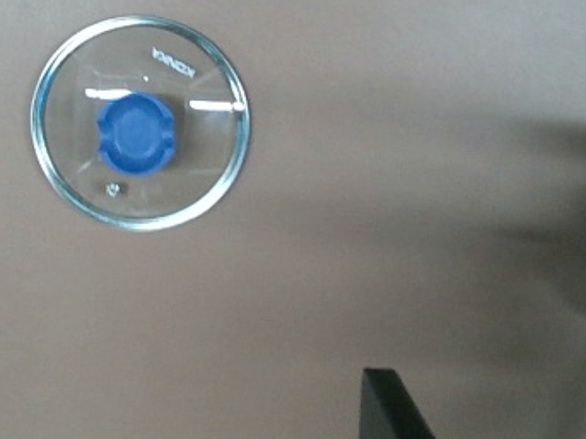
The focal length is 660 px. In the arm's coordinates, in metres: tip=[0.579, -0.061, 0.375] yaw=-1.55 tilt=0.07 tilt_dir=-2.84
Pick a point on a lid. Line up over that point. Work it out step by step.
Lid: pixel (140, 106)
Where the gripper would land: (186, 160)
Gap right in the picture ~ -0.031 m
Gap up in the picture ~ 0.048 m
Picture right, in the arm's axes = (cos(yaw), sin(yaw)) = (cos(-1.55), sin(-1.55)) = (0.021, -1.000)
Picture up, in the arm's axes = (-sin(yaw), cos(yaw)) = (1.000, 0.021)
Move = gap right * picture right + gap up * picture up = -0.031 * (0.021, -1.000) + 0.048 * (1.000, 0.021) = (0.047, 0.032) m
Goal = tip + move = (0.579, -0.061) + (0.047, 0.032) = (0.626, -0.029) m
Length of the move = sqrt(0.047**2 + 0.032**2) = 0.057 m
Lined up before the move (within 0.02 m)? 0.057 >= 0.02, so no
